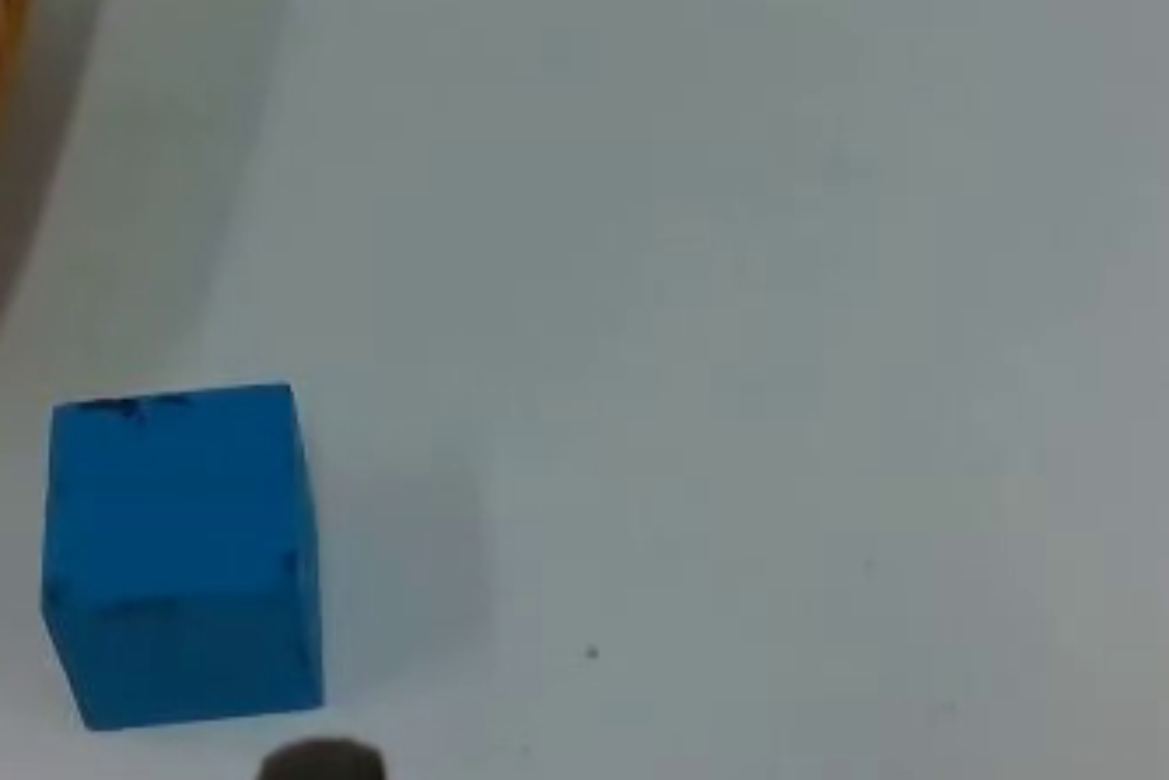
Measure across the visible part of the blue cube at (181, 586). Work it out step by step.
Physical size ≈ 6.5 cm
Edges: (164, 396), (194, 720)
Apparent size = √((194 - 164)² + (720 - 396)²) = 325 px
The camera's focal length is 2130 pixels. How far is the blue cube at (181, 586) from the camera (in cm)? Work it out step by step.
Distance = focal length · physical size / apparent size = 2130 · 6.5 / 325 = 42.6 cm
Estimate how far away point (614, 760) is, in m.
0.42
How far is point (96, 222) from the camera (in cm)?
53.1
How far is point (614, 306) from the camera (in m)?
0.50
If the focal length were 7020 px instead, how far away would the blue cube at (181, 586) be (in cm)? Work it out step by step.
Distance = focal length · physical size / apparent size = 7020 · 6.5 / 325 = 140.4 cm
